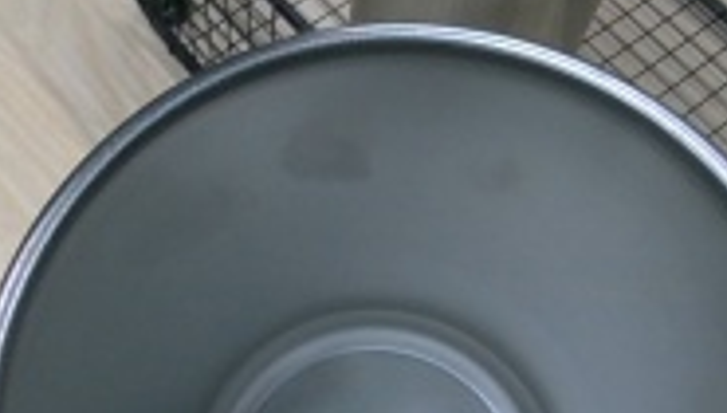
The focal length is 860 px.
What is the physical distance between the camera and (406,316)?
11.4cm

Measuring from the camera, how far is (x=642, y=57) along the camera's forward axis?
378 mm

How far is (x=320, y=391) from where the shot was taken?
114mm

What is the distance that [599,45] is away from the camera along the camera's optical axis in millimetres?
379

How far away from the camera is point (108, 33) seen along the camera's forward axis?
0.373 metres

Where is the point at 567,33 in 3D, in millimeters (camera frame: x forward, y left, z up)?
(285, -65, 55)

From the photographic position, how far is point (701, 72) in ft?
1.236

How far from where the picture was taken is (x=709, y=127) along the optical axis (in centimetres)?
36.4

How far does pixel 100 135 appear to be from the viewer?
13.67 inches

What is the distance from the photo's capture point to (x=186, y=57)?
0.359m
